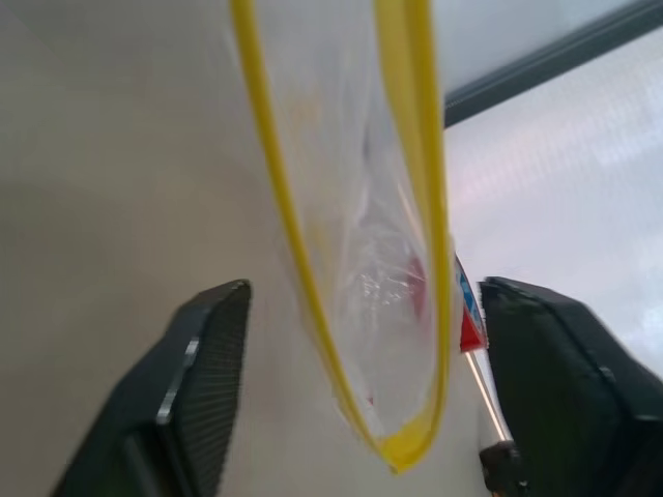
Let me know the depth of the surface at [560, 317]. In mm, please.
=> 71 millimetres
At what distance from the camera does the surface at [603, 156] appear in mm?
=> 672 millimetres
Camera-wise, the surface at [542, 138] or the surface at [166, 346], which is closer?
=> The surface at [166, 346]
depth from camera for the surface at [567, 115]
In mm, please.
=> 699 millimetres
